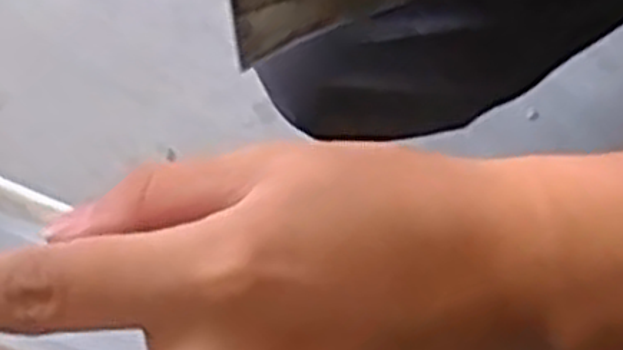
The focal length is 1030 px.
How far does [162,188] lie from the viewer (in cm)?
28.0

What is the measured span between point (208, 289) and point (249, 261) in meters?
0.011

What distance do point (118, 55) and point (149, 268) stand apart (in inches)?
22.38

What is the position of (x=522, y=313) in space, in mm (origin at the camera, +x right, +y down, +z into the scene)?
(54, 36, 262)

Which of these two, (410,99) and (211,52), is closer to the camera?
(410,99)

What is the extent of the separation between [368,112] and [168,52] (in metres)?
0.296

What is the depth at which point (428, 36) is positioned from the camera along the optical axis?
0.501 m

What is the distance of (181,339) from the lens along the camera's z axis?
245 mm

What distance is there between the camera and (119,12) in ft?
2.638

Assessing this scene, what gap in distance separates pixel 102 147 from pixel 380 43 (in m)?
0.325

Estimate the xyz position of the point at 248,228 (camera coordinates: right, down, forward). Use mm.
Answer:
(-14, 13, 249)

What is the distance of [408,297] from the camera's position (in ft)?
0.827

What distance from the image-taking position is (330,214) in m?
0.256

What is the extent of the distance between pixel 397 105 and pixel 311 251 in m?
0.286

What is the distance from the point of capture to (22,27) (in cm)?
81.5

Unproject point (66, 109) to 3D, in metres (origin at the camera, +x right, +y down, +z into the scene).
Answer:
(-0.177, -0.049, 0.783)

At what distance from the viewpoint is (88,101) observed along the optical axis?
0.785m

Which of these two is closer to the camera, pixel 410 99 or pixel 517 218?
pixel 517 218

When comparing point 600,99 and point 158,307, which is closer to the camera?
point 158,307

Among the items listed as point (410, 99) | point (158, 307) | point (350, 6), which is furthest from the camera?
point (410, 99)

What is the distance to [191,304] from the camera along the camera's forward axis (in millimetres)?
243

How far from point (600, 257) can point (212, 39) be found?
22.12 inches

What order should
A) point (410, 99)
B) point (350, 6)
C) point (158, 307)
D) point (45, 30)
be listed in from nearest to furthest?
point (158, 307) < point (350, 6) < point (410, 99) < point (45, 30)
